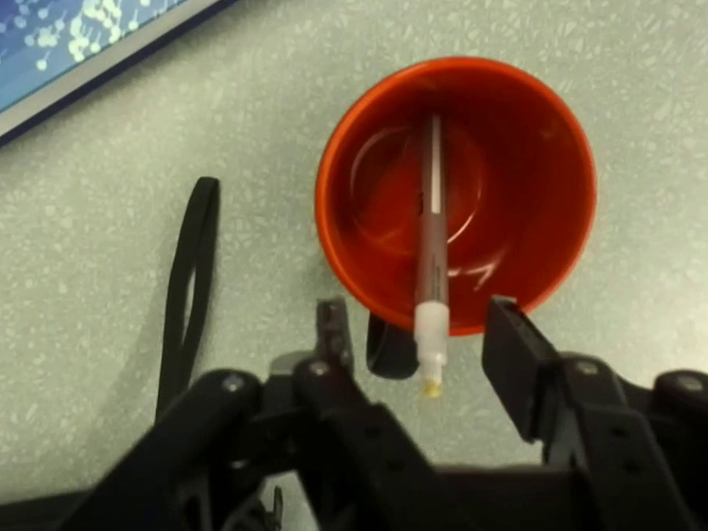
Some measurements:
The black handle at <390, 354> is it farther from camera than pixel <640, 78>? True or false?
False
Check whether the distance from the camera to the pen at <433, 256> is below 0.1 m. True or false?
False
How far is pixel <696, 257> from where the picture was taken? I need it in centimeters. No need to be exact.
Estimated at 28 cm.
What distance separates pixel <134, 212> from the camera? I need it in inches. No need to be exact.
10 in or so.
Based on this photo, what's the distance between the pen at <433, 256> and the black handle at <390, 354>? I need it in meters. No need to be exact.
My estimate is 0.05 m.
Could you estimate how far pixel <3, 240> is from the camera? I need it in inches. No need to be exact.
Close to 10 in.
